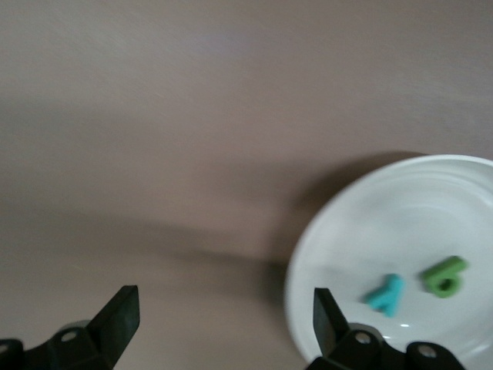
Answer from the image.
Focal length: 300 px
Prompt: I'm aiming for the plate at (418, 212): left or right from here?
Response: right

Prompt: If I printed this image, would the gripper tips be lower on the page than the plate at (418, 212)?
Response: yes

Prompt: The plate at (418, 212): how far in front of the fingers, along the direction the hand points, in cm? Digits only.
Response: 5.5

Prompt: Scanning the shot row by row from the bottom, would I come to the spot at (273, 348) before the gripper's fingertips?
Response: yes

